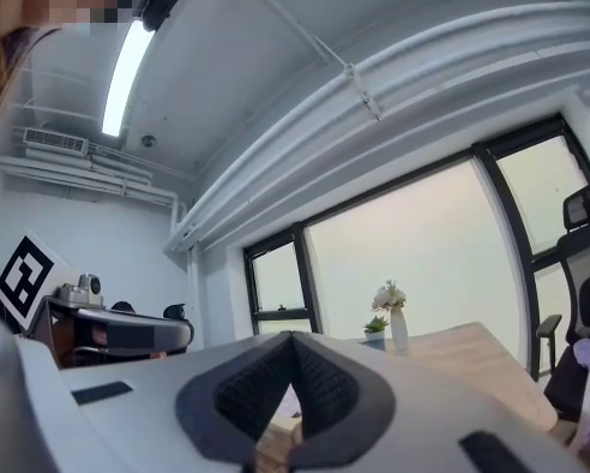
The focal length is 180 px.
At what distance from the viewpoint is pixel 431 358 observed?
1.717 ft

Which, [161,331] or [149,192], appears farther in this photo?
[149,192]

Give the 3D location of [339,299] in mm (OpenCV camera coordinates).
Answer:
(411, 571, 1564)

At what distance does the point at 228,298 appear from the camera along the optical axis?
81.20 inches

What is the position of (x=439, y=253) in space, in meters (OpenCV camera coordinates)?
(1.042, 0.117, 1.103)

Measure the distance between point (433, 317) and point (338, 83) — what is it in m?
1.599

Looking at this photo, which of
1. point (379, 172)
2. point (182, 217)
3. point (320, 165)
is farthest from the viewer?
point (182, 217)

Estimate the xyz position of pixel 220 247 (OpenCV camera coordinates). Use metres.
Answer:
(-1.022, 0.152, 2.352)

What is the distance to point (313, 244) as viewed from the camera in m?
1.822

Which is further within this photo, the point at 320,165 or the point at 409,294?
the point at 320,165

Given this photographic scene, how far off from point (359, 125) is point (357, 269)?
1.106 metres

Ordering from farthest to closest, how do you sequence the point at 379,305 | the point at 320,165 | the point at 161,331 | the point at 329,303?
the point at 329,303, the point at 320,165, the point at 379,305, the point at 161,331

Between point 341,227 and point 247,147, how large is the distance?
1446 mm

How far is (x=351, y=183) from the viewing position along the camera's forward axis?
4.225 ft

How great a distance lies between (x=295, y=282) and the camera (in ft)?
6.220

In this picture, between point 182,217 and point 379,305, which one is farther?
point 182,217

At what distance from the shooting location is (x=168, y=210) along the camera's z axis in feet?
8.623

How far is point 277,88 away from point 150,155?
2.084 metres

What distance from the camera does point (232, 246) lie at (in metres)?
2.253

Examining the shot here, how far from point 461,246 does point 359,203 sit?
0.868m

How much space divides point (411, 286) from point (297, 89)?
7.024 feet

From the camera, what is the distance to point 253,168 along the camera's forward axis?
1334 mm

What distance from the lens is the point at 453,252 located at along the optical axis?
1.038m
